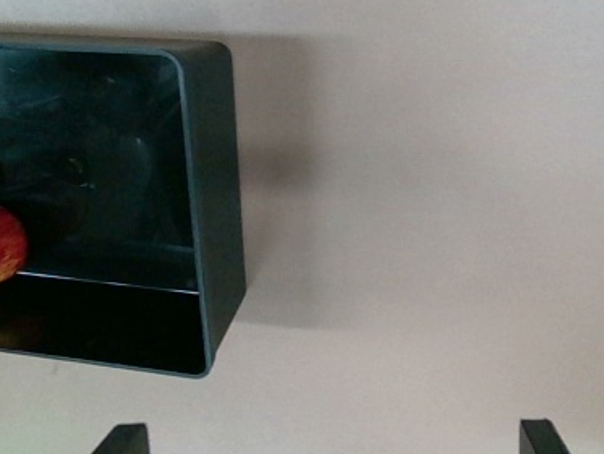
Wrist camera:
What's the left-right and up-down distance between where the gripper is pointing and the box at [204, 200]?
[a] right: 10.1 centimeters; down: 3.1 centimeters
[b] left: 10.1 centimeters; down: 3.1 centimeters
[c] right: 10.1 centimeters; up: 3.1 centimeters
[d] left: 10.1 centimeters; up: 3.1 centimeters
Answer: d
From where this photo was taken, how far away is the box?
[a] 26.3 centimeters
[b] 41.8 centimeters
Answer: b
